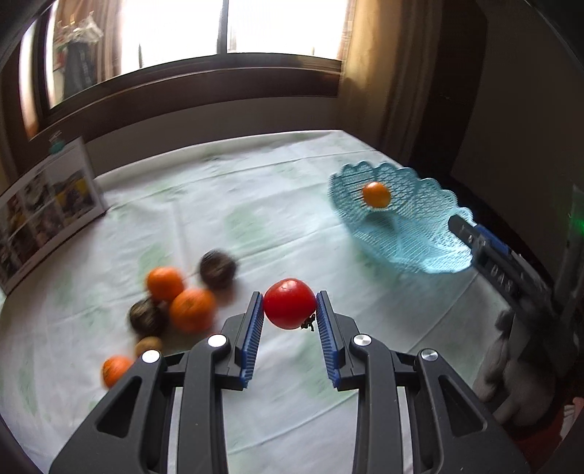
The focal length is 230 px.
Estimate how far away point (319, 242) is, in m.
0.267
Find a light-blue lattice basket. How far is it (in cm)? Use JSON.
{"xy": [408, 234], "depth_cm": 28.2}
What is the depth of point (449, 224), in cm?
17.4
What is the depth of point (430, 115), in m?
1.154
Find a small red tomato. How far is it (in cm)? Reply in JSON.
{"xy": [288, 302], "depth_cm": 11.1}
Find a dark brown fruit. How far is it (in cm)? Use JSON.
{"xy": [218, 267], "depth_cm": 20.7}
